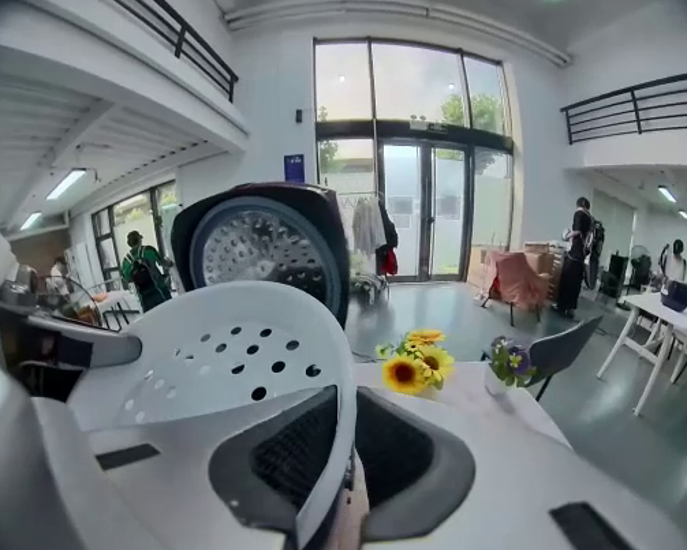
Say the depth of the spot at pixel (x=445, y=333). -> 1.95 m from the camera.
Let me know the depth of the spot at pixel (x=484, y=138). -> It's roughly 2.83 m from the lens.
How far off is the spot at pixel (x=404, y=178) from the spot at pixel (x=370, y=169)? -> Close to 0.56 m.
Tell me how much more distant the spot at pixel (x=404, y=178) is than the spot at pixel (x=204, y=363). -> About 2.93 m.
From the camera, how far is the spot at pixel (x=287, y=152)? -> Roughly 2.76 m from the viewpoint.
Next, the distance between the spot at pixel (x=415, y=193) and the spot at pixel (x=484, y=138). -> Close to 1.68 m.
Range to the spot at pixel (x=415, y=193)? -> I'd say 3.13 m.
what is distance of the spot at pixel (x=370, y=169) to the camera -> Depth: 3.05 m.
